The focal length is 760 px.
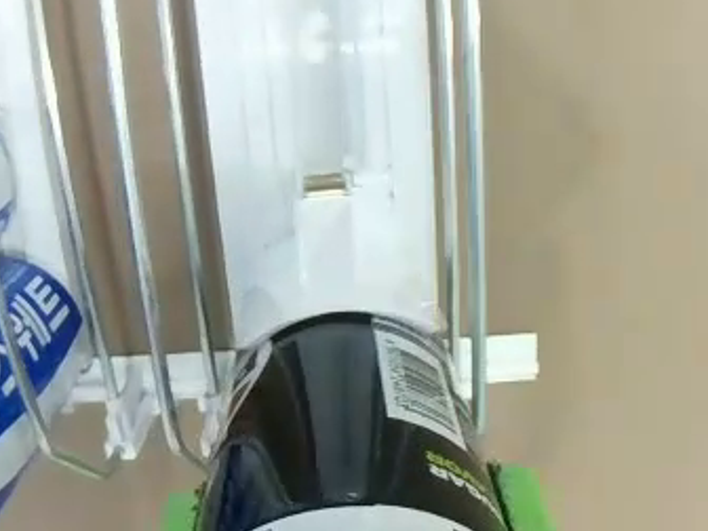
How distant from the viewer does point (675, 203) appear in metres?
0.233

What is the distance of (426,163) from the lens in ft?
0.723

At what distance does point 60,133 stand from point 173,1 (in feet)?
0.173

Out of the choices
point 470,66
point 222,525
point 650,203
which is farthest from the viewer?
point 650,203

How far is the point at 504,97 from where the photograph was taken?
0.221 meters

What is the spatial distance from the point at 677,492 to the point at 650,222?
0.114 m

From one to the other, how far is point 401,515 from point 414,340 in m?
0.063

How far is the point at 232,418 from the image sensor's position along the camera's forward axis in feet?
0.490

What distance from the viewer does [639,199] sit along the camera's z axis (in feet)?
0.763

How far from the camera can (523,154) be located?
22.8 centimetres

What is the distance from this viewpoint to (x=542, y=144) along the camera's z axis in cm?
22.6

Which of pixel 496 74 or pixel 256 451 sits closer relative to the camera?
pixel 256 451

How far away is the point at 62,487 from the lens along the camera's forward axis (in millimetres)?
271

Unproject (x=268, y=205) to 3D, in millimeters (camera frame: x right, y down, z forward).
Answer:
(-25, -18, 222)

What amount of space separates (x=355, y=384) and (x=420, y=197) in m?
0.091

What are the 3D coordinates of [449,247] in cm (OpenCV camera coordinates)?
(2.9, -0.5, 22.8)

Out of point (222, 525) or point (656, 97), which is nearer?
point (222, 525)

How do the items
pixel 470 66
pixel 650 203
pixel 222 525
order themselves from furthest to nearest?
pixel 650 203
pixel 470 66
pixel 222 525

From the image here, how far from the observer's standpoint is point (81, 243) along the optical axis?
228 mm

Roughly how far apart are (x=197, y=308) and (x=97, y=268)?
35 mm

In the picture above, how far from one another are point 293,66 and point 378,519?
139 millimetres

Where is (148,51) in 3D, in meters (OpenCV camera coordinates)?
(-0.059, -0.062, 0.210)

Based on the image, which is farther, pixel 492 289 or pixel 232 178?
pixel 492 289
